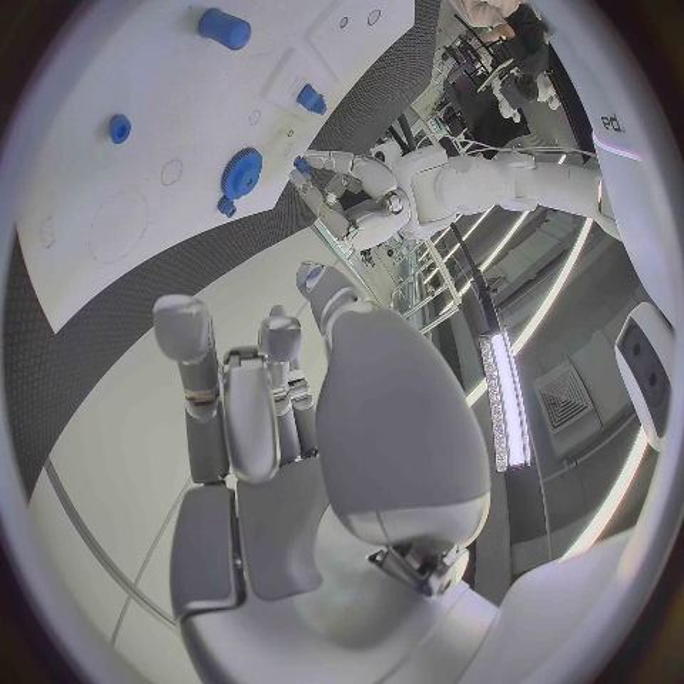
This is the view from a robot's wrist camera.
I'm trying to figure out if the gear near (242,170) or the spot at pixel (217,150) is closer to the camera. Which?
The spot at pixel (217,150) is closer to the camera.
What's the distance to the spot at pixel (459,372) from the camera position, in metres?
Depth: 2.106 metres.
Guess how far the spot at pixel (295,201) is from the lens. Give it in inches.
That's 17.5 inches.
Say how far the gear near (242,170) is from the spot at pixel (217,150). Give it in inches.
1.8 inches
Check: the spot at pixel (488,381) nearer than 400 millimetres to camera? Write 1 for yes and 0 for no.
0
